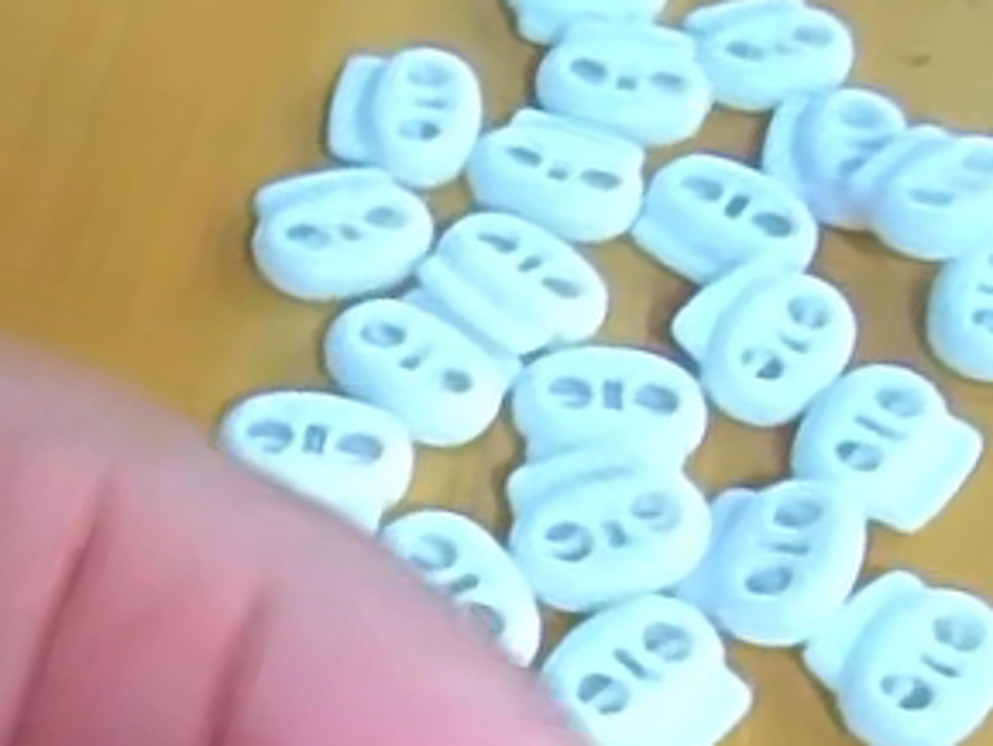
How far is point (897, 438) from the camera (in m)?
0.23
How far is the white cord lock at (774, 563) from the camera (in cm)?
22.2
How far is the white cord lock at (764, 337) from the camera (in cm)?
24.1
